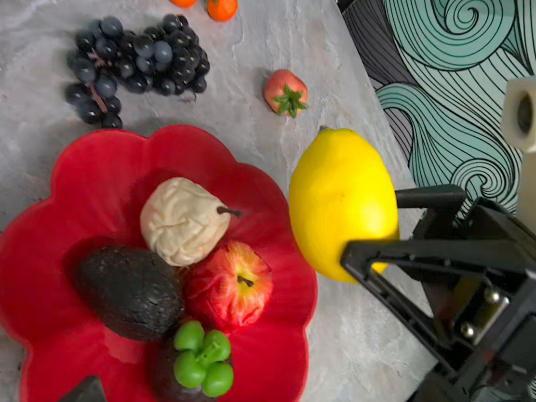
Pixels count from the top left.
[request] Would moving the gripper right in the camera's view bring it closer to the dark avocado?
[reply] No.
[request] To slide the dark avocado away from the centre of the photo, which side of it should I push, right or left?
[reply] Right.
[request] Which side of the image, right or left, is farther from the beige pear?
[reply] Right.
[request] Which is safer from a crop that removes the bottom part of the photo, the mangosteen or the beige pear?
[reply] The beige pear.
